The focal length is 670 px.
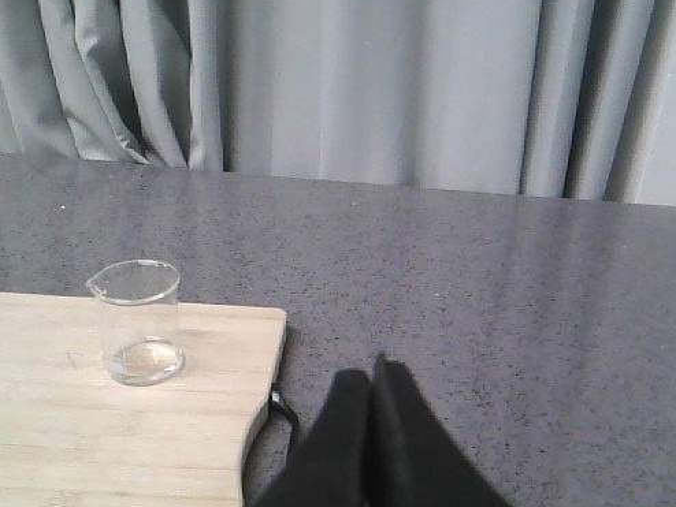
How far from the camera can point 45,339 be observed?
448 mm

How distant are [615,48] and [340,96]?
29.6 centimetres

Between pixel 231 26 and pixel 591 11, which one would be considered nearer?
pixel 591 11

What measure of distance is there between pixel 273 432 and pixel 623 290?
34.1 cm

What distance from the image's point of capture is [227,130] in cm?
77.8

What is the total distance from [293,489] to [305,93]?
70.5 cm

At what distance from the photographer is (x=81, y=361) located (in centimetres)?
42.9

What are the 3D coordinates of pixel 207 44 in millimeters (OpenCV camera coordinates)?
(-138, -221, 714)

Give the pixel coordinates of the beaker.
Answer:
(141, 321)

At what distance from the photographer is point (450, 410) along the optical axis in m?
0.424

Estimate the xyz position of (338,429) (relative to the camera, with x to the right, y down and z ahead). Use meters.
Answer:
(0.000, 0.024, 0.091)

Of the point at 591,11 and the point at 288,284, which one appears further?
the point at 591,11

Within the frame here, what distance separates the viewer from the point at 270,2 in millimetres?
725

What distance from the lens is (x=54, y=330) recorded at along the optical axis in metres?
0.458

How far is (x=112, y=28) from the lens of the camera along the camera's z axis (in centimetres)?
71.2

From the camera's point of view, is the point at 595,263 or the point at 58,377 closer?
the point at 58,377

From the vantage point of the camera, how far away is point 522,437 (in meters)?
0.404

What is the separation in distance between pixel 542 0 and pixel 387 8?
0.159 meters
